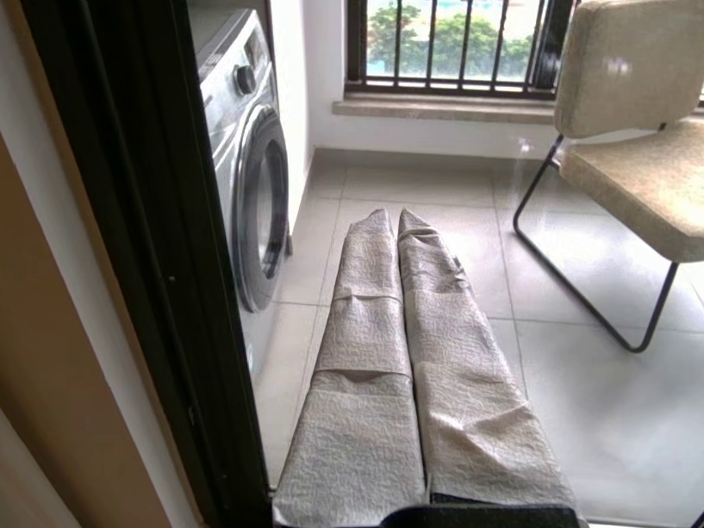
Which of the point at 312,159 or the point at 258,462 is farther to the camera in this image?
the point at 312,159

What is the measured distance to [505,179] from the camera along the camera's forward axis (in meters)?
2.212

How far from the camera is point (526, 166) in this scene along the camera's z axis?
2257mm

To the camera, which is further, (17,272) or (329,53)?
(329,53)

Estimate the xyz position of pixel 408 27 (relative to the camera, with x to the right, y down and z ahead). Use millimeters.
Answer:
(205, -864, 2074)

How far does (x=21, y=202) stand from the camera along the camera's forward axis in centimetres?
51.9

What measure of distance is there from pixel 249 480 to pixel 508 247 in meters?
1.192

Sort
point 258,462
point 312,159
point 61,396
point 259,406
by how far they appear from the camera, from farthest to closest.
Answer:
point 312,159 → point 259,406 → point 258,462 → point 61,396

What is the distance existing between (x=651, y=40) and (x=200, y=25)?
4.083 feet

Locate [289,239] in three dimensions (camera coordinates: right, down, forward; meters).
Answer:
(-0.211, -0.076, 1.860)

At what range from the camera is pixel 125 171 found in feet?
2.059

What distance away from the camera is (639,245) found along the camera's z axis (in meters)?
1.897

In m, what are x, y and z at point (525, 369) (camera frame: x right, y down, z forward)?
(0.466, 0.287, 1.529)

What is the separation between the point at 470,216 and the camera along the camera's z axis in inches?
80.06

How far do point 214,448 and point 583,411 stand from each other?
93.4 centimetres

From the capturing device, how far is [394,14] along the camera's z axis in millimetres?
2045

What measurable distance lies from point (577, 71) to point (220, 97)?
106.8cm

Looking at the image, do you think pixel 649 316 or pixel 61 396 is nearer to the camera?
pixel 61 396

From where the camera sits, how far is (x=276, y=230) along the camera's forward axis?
145.1 centimetres

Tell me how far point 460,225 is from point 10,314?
5.205 ft

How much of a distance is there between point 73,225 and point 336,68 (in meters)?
1.634

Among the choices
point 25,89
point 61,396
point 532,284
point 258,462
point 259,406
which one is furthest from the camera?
point 532,284

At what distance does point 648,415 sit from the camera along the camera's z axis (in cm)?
142.1
